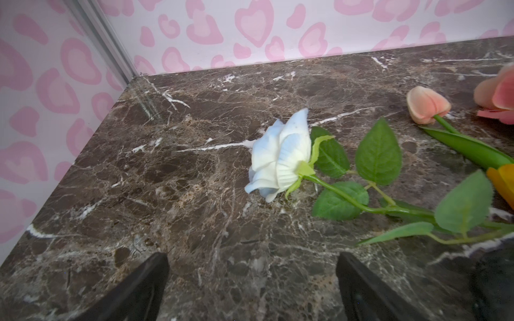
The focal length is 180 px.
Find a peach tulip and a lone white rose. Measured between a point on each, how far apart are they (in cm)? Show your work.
Peach tulip: at (427, 104), depth ≈ 20.7 cm
Lone white rose: at (280, 155), depth ≈ 15.8 cm
Difference in the image plane ≈ 18.6 cm
Depth difference = 20.7 − 15.8 = 4.9 cm
Distance = √(difference in the image plane² + depth difference²) = √(18.6² + 4.9²) = 19.2 cm
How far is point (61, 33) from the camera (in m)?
0.29
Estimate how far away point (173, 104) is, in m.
0.31
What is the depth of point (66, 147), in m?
0.29
